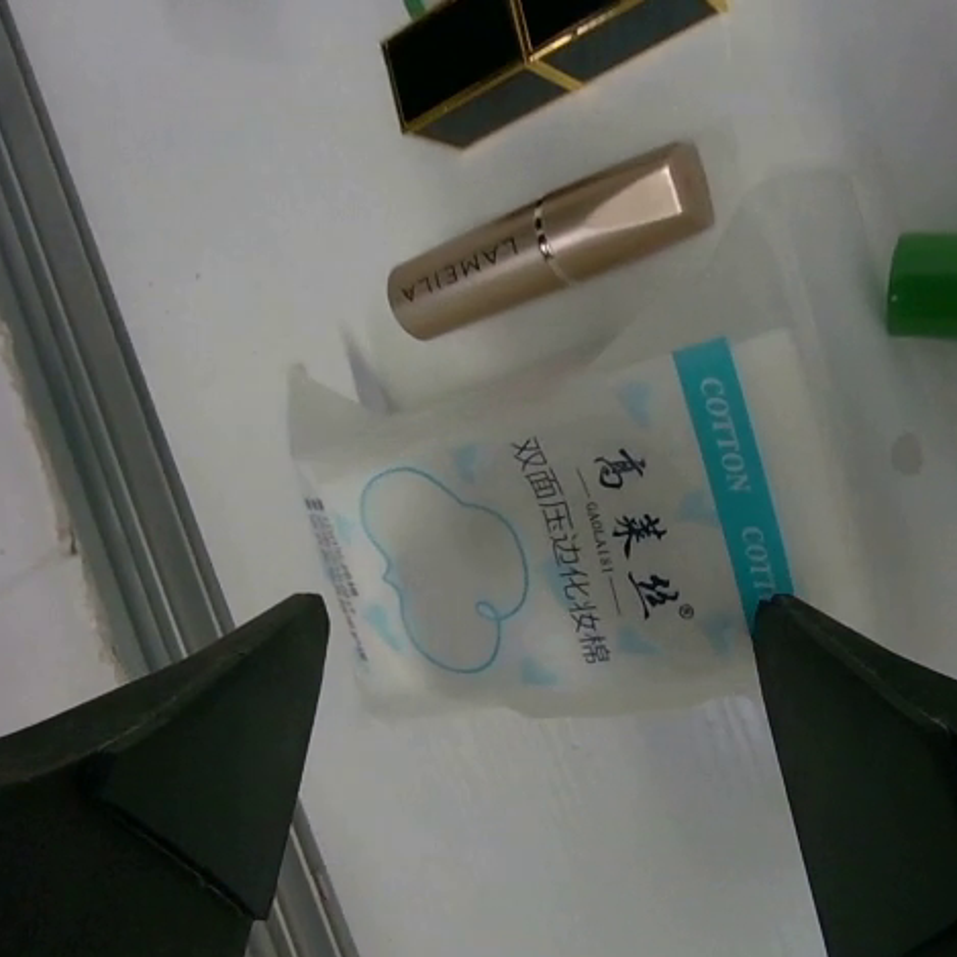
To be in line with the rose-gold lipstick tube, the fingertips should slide 10 mm to the right.
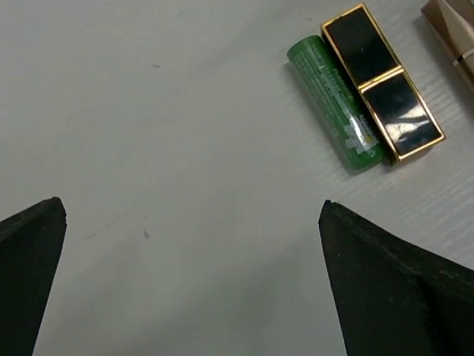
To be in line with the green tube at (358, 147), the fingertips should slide 75 mm to the right.
